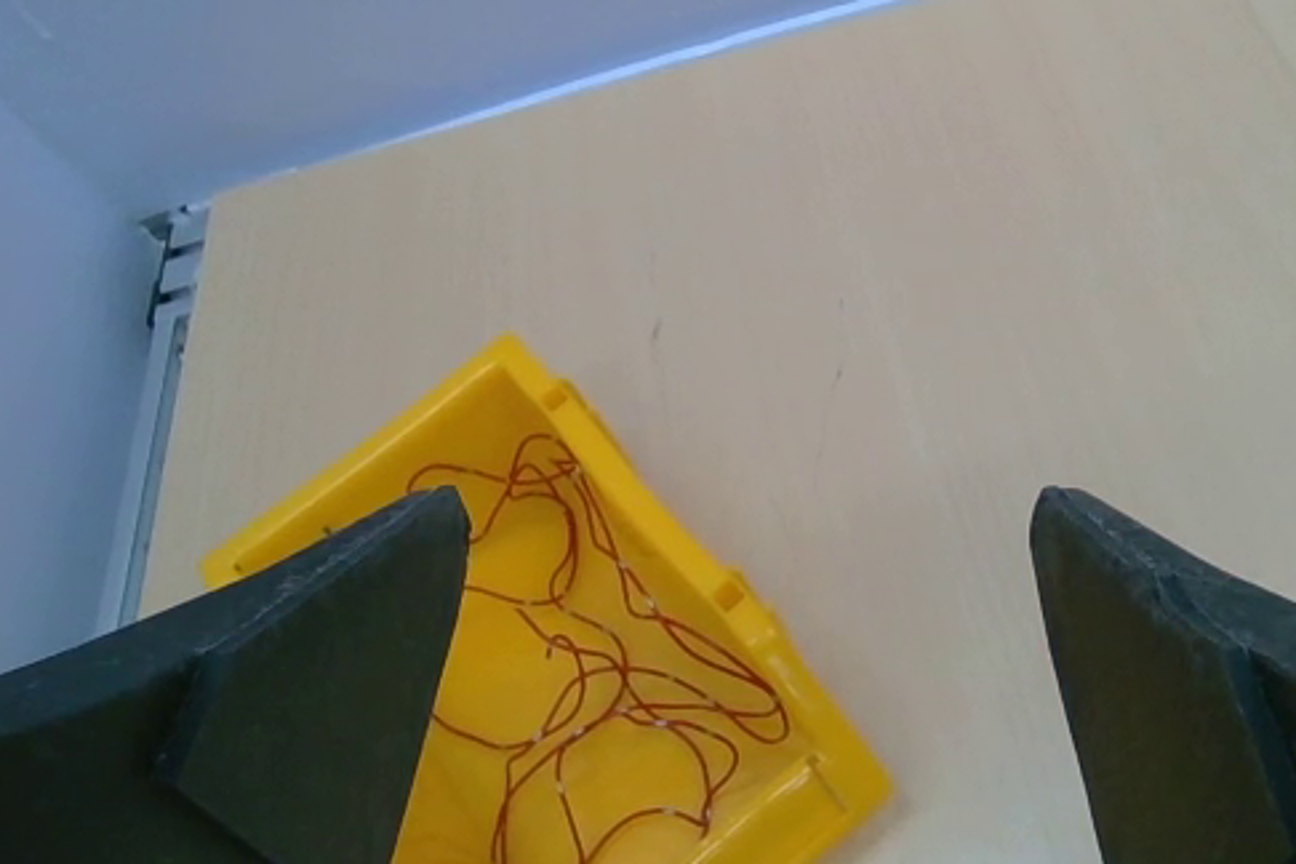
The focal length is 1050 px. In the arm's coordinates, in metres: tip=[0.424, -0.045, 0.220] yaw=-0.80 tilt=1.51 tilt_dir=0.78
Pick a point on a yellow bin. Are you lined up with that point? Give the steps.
Yellow bin: pixel (636, 764)
Going straight down, the gripper lands at: (901, 829)
Gap right in the picture ≈ -0.082 m
Gap up in the picture ≈ 0.023 m
Picture right, in the arm's axes = (cos(yaw), sin(yaw)) = (cos(-0.80), sin(-0.80)) = (0.697, -0.717)
Picture up, in the arm's axes = (-sin(yaw), cos(yaw)) = (0.717, 0.697)
Move = gap right × picture right + gap up × picture up = -0.082 × (0.697, -0.717) + 0.023 × (0.717, 0.697) = (-0.041, 0.075) m
New position = tip + move = (0.424, -0.045) + (-0.041, 0.075) = (0.383, 0.030) m
Distance to move = √((-0.041)² + 0.075²) = 0.085 m
Lined up (within 0.02 m)? 0.085 ≥ 0.02, so no
